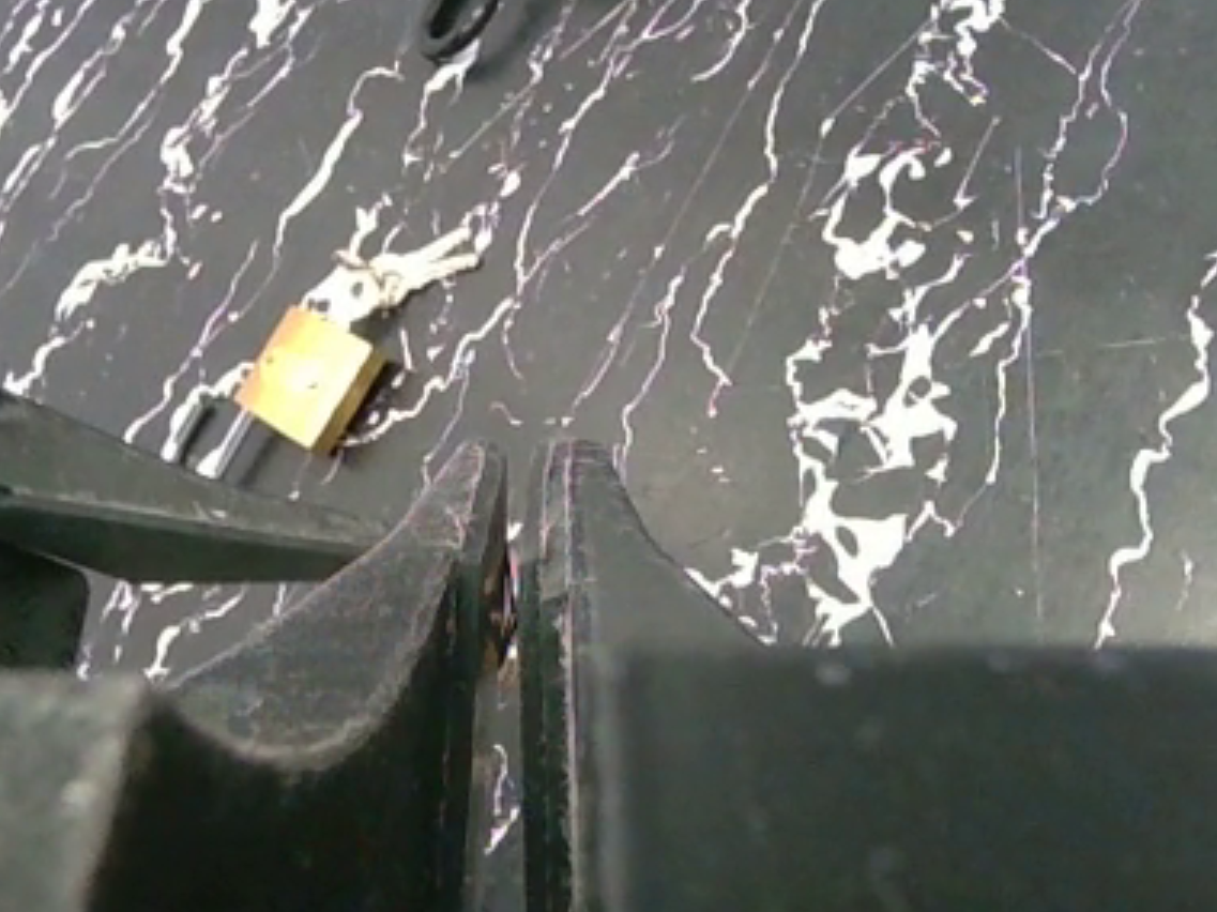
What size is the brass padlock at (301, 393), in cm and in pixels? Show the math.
Actual span ≈ 4.0 cm
Edges: (278, 431), (344, 328)
Span in pixels = √((344 − 278)² + (431 − 328)²) = 122 px
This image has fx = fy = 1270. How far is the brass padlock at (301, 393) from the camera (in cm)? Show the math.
Distance = focal length × actual span / span in pixels = 1270 × 4.0 / 122 = 41.6 cm
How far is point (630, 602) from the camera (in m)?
0.092
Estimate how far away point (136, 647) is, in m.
0.426
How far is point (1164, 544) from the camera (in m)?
0.282
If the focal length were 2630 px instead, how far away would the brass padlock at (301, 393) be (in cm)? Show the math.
Distance = focal length × actual span / span in pixels = 2630 × 4.0 / 122 = 86.2 cm
